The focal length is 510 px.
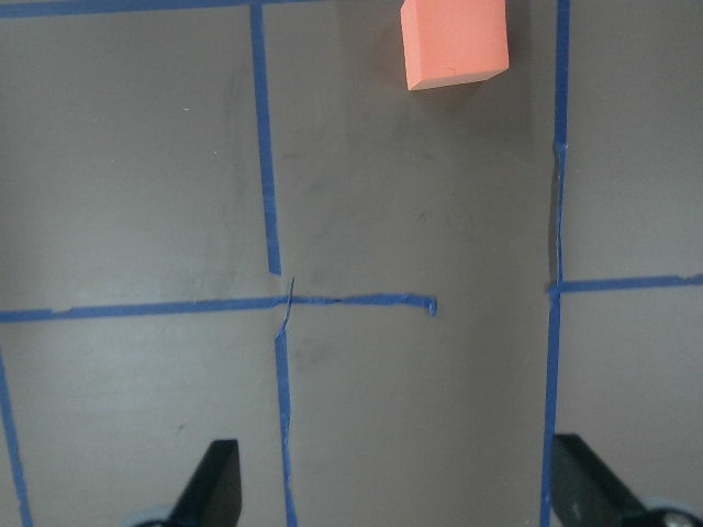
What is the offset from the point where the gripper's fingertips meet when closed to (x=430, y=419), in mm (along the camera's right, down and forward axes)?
(57, 81, 297)

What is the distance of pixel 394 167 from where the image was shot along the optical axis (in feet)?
1.357

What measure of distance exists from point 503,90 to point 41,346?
440 millimetres

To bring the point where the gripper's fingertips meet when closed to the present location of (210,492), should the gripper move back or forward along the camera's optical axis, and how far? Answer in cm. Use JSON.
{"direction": "back", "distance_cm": 4.3}

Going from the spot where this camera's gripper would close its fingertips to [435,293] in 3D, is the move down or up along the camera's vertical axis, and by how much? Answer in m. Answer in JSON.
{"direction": "up", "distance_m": 0.034}

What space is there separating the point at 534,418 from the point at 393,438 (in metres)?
0.128

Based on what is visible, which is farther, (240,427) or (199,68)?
(240,427)

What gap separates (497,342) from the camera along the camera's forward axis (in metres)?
0.445

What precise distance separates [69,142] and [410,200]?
275mm

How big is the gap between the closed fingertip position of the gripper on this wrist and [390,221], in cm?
27.9

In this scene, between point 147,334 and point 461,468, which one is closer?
point 147,334

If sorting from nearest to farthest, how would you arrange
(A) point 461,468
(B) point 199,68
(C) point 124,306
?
(B) point 199,68, (C) point 124,306, (A) point 461,468

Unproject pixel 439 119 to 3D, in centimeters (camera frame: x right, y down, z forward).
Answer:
(7.0, -11.7, 40.8)

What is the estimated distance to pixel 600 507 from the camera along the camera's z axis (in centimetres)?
11.6

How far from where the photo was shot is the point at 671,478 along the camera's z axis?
1.561 feet

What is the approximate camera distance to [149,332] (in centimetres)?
43.5

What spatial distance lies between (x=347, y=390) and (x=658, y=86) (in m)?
0.359

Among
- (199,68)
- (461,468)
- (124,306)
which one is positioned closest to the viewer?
(199,68)

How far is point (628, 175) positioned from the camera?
42.0 cm

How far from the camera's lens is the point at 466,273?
43.2 cm

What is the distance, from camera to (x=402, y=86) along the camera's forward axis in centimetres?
40.2

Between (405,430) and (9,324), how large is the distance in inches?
13.94

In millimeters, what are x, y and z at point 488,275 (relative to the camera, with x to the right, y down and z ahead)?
(115, 8, 433)

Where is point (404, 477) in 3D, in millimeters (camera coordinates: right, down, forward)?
(48, 194, 468)

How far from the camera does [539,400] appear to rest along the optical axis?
457 mm

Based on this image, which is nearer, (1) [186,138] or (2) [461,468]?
(1) [186,138]

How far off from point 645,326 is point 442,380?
0.184m
